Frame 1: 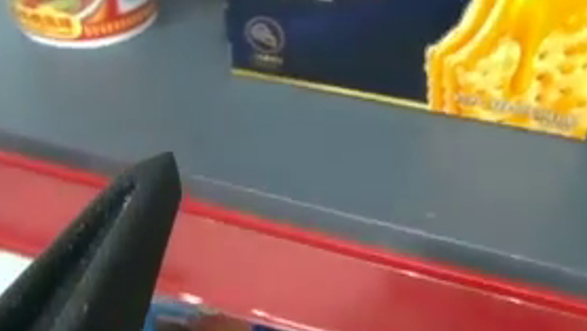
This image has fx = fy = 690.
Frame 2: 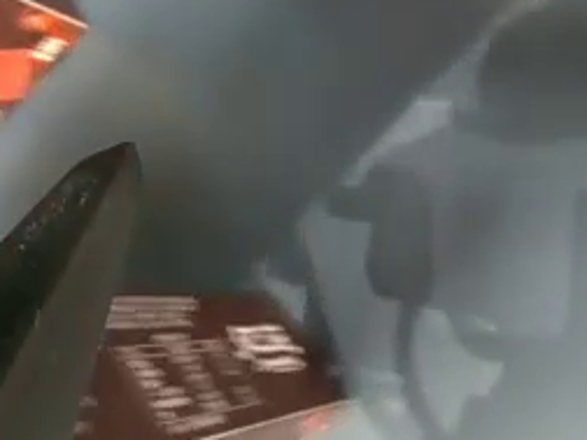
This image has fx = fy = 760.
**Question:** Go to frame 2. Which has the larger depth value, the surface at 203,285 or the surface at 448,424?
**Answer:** The surface at 203,285.

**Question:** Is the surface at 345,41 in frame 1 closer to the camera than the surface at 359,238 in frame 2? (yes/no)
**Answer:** No.

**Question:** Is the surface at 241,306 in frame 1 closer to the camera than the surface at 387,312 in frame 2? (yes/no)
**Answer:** No.

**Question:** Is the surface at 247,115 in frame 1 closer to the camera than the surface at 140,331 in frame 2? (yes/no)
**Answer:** No.

